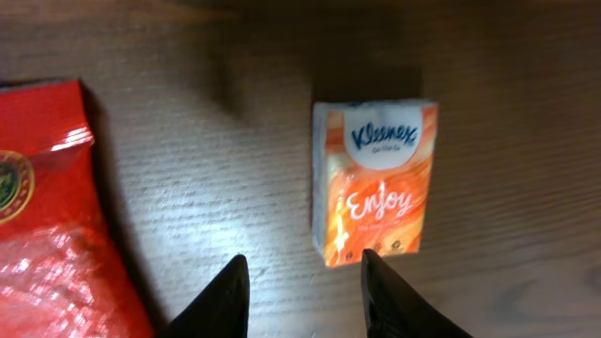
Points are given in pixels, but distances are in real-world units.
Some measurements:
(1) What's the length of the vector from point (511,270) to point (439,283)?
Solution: about 6 cm
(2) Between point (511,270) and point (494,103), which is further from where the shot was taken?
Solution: point (511,270)
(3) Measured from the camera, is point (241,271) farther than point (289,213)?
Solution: no
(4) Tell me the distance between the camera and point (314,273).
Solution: about 18 cm
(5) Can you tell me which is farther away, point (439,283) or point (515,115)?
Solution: point (439,283)
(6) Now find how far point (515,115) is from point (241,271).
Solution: about 17 cm
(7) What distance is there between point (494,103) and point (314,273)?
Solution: about 14 cm
